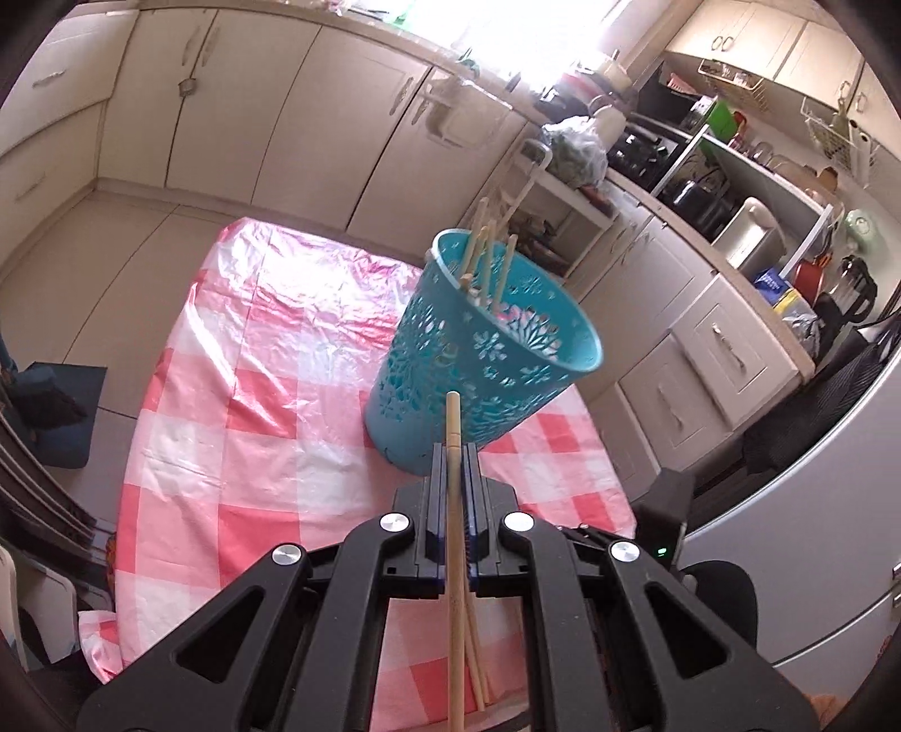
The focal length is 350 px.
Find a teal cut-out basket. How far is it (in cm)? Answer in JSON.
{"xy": [484, 349], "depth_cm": 17.6}
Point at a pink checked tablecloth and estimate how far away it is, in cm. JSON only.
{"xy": [253, 427], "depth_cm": 22.2}
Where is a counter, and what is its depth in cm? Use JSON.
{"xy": [699, 247], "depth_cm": 74.2}
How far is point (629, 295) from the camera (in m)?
0.961
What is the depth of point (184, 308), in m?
0.236
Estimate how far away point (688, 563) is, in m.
0.511
